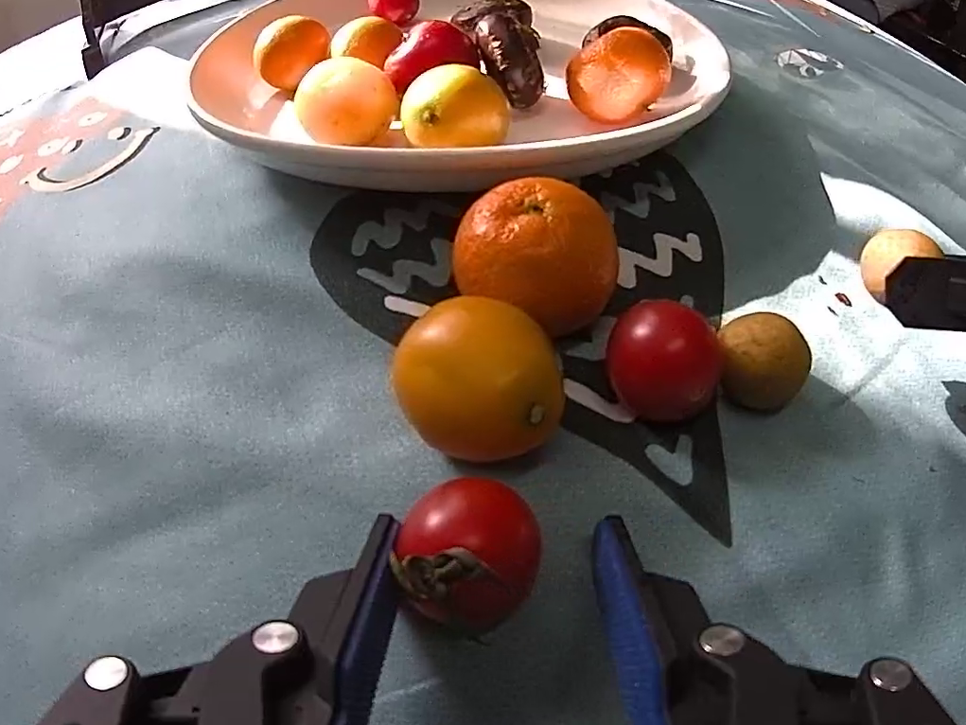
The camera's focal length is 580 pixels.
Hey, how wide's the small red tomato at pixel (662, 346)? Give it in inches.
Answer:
Roughly 1.2 inches.
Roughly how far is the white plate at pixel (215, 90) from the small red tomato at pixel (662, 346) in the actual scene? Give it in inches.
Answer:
Roughly 8.8 inches.
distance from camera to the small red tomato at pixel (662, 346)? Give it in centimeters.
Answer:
Roughly 13.5 centimeters.
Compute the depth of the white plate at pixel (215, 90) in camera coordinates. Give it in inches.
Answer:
Roughly 8.5 inches.
